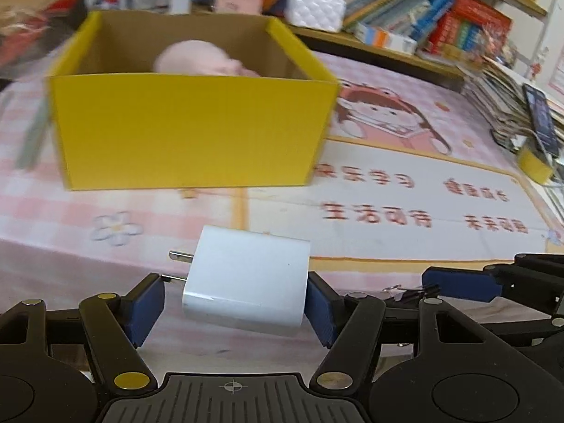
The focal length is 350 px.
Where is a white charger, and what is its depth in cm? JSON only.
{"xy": [247, 286], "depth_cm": 13.2}
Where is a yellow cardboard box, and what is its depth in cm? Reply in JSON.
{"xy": [187, 126], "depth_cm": 27.4}
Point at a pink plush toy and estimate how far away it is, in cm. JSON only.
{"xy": [205, 59], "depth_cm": 32.8}
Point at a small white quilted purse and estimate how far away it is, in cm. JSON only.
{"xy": [314, 8], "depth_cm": 65.3}
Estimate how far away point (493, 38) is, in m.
0.649
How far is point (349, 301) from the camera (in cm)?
10.2
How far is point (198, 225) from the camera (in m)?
0.293
